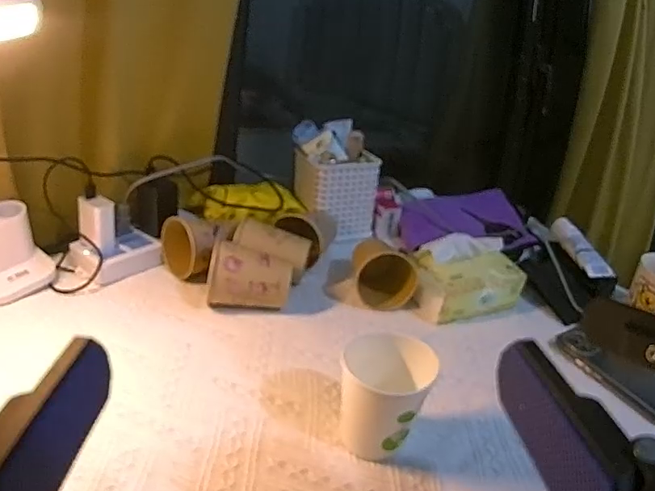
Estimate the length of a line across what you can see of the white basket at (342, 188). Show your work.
True span ≈ 11.3 cm
Opposite edges: (295, 192), (375, 197)
Apparent span = √((375 - 295)² + (197 - 192)²) = 80 px
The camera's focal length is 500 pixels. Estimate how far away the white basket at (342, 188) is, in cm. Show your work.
Depth = focal length × true span / apparent span = 500 × 11.3 / 80 = 70.6 cm
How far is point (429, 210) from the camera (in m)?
0.735
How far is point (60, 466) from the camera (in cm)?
8.6
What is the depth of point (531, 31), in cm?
108.1
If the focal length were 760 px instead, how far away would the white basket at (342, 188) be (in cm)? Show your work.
Depth = focal length × true span / apparent span = 760 × 11.3 / 80 = 107.3 cm
